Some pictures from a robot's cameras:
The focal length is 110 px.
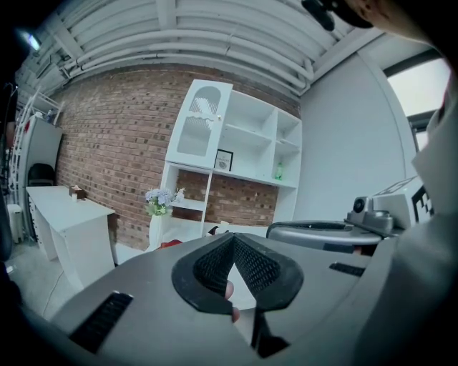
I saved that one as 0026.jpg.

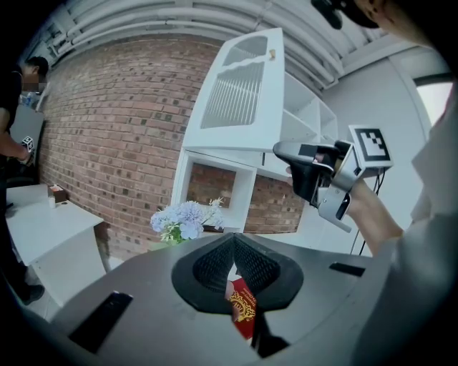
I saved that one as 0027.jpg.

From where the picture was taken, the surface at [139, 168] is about 55.5 cm away.
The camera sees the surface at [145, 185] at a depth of 57.1 cm.
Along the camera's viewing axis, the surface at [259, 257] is 7.0 cm out.
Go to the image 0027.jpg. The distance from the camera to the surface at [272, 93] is 19.7 cm.
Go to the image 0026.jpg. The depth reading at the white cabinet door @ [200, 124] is 61.7 cm.
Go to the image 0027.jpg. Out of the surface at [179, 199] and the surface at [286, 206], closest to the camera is the surface at [179, 199].
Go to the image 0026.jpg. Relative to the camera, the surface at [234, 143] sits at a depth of 92.1 cm.
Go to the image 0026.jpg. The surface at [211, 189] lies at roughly 95.2 cm from the camera.
